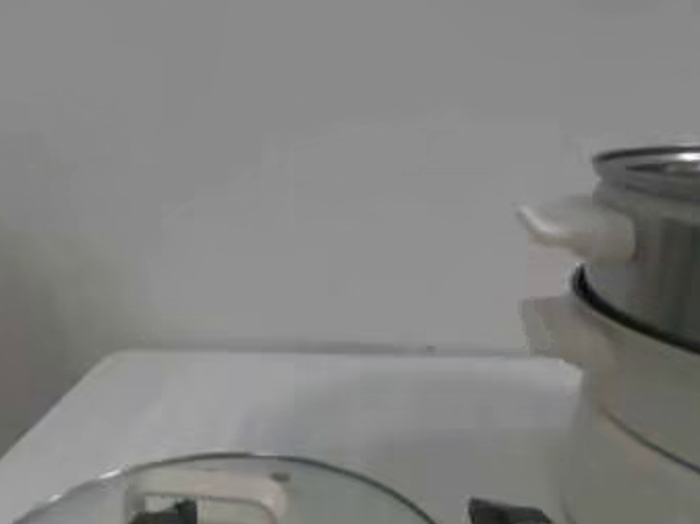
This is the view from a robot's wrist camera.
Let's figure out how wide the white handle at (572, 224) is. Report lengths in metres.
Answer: around 0.049 metres
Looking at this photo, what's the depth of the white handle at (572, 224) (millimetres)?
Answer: around 337 millimetres
